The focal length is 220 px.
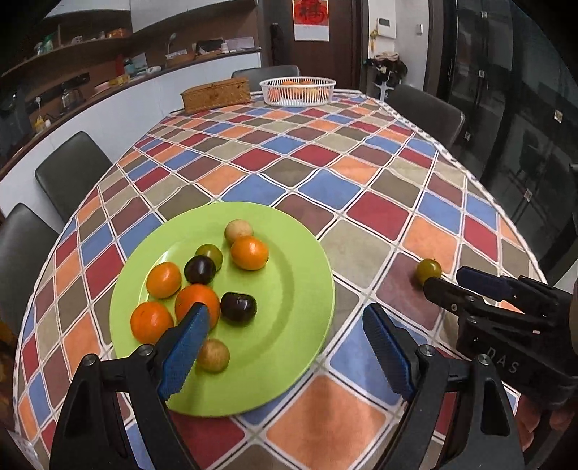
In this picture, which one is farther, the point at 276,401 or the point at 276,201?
the point at 276,201

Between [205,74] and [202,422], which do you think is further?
[205,74]

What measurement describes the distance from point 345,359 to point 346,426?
55 mm

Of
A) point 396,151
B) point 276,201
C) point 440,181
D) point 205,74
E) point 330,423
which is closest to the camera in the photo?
point 330,423

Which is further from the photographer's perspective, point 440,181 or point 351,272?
point 440,181

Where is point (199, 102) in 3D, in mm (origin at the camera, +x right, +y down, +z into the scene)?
(-319, -526, 643)

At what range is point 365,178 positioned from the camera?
0.31 meters

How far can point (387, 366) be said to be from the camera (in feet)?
0.27

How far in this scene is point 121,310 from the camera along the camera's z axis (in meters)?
0.17

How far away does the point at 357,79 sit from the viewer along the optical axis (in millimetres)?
1655

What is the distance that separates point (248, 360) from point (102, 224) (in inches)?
13.64

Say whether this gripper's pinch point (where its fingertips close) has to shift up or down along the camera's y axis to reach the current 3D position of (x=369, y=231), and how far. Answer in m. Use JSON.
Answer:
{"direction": "up", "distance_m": 0.051}

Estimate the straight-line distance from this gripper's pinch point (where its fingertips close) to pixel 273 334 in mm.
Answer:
49

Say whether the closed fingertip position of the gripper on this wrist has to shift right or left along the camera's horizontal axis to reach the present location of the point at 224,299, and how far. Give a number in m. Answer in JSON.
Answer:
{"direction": "left", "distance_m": 0.048}

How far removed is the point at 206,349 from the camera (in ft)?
0.45

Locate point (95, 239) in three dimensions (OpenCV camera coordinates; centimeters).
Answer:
(-31.3, -1.0, 26.4)

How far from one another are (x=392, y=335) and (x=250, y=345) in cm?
11.6

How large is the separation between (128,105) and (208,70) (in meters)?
0.69

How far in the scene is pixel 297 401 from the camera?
13.6cm

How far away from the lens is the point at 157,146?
19.05 inches

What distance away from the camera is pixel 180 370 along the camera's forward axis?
0.08 m

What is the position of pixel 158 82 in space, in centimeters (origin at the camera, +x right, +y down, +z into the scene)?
(-104.8, -133.2, 121.3)

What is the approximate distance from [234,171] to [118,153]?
1.19 meters

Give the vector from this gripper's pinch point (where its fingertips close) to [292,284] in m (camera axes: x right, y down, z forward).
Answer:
(0.005, -0.001, 0.061)

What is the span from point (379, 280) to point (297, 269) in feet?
0.27

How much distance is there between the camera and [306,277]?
0.621ft

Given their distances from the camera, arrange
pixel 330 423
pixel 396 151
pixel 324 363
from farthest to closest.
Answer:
1. pixel 396 151
2. pixel 324 363
3. pixel 330 423
